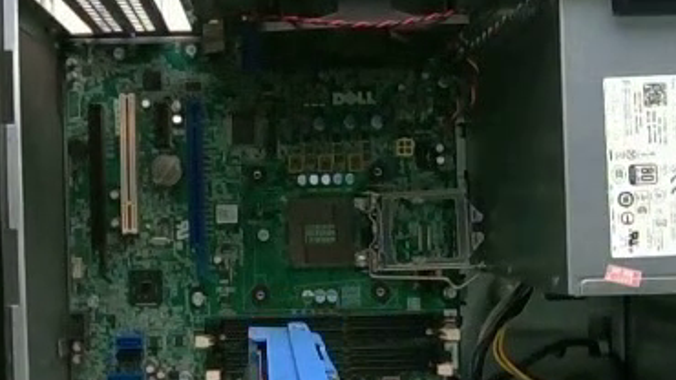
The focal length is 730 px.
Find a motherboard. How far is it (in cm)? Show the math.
Pixel: (258, 189)
Edge pixels: (70, 238), (472, 227)
Apparent size = √((472 - 70)² + (238 - 227)²) = 402 px
Real size ≈ 24.6 cm
Distance from the camera = focal length · real size / apparent size = 730 · 24.6 / 402 = 44.7 cm
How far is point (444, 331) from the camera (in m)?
0.435
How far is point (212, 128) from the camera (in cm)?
45.3
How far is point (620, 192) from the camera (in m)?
0.308
